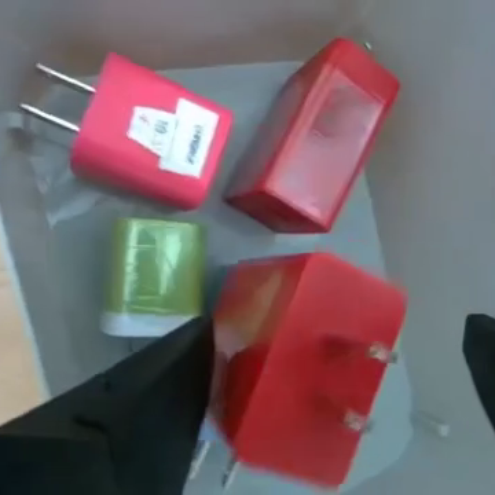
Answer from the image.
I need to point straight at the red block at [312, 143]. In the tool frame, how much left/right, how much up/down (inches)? 0.2 in left; 1.6 in up.
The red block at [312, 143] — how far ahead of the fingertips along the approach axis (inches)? Roughly 1.4 in.
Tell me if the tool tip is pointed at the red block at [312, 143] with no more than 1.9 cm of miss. No.
